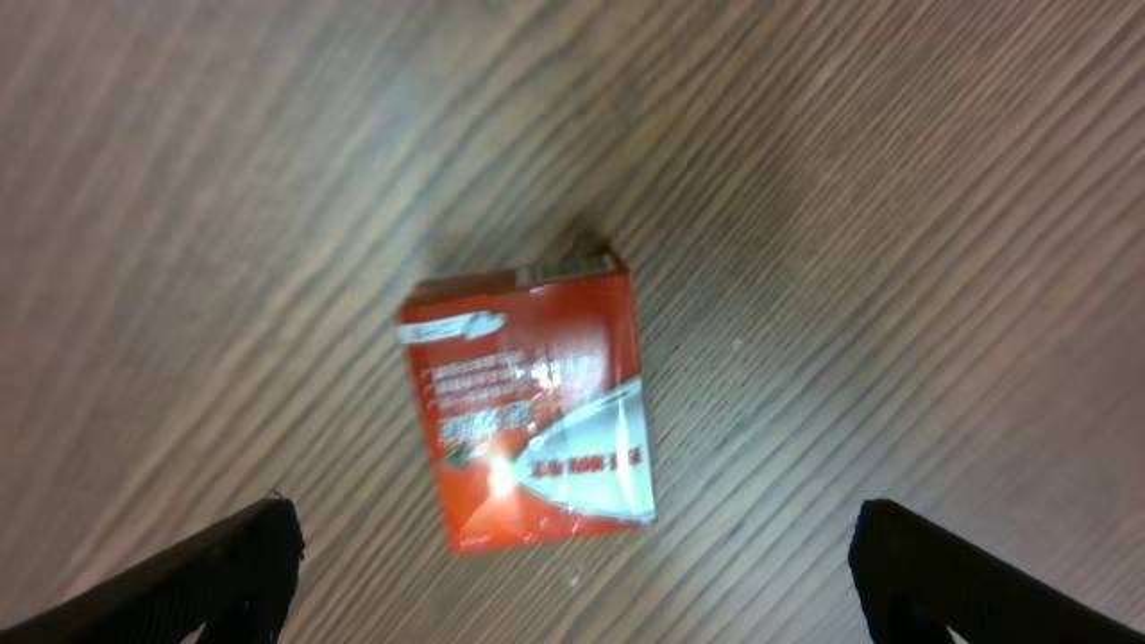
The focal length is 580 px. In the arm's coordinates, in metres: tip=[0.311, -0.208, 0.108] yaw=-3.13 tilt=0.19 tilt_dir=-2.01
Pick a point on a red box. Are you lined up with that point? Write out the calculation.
Red box: pixel (519, 337)
Going straight down, the gripper lands at: (545, 360)
Offset right in the picture ≈ -0.007 m
Offset up in the picture ≈ 0.007 m
Picture right, in the arm's axes = (cos(yaw), sin(yaw)) = (cos(-3.13), sin(-3.13)) = (-1.000, -0.012)
Picture up, in the arm's axes = (-sin(yaw), cos(yaw)) = (0.012, -1.000)
Move = offset right * picture right + offset up * picture up = -0.007 * (-1.000, -0.012) + 0.007 * (0.012, -1.000) = (0.007, -0.007) m
New position = tip + move = (0.311, -0.208) + (0.007, -0.007) = (0.318, -0.215) m
Length of the move = sqrt(0.007^2 + (-0.007)^2) = 0.010 m
Lined up (within 0.02 m)? 0.010 < 0.02, so yes
